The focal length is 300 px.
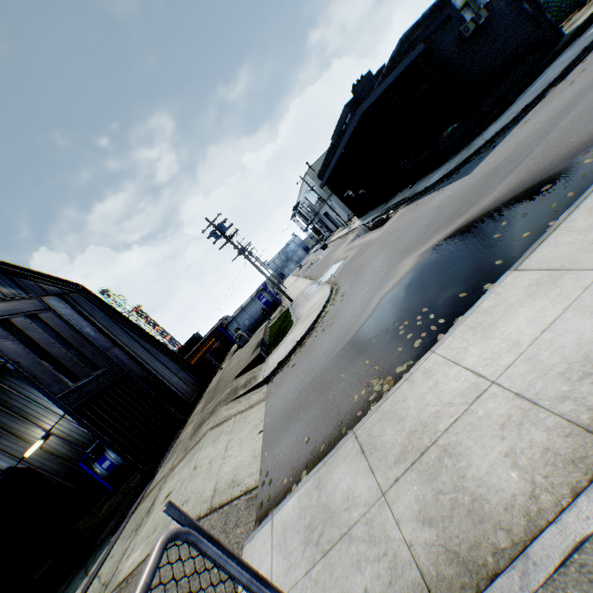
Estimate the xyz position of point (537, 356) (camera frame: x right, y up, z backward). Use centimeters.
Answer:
(269, -67, -330)

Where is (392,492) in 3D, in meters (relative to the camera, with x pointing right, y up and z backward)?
(1.12, -2.28, -3.45)

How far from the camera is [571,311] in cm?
340

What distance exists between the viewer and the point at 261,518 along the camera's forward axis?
5.47 metres

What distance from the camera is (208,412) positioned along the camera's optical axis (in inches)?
546

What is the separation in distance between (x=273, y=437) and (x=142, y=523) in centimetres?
489

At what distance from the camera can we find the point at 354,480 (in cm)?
407

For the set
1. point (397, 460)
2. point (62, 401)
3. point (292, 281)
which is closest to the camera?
point (397, 460)

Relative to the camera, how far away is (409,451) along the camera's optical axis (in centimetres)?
371

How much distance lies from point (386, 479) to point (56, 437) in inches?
1058

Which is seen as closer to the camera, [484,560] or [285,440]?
[484,560]

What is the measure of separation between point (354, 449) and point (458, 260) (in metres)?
5.08

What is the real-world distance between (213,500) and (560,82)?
19.0 metres

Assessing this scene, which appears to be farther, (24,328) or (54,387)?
(24,328)

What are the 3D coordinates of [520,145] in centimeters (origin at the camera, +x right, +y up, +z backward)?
(754, 511, -999)

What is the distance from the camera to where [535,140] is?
921cm

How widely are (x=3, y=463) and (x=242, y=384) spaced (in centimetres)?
2130

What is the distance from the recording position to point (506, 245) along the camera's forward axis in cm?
596

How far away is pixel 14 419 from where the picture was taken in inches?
812

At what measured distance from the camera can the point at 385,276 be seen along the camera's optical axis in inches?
421

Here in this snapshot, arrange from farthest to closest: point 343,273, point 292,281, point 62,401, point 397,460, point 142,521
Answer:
point 292,281, point 343,273, point 62,401, point 142,521, point 397,460

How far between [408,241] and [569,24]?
2383cm

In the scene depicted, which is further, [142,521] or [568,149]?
[142,521]
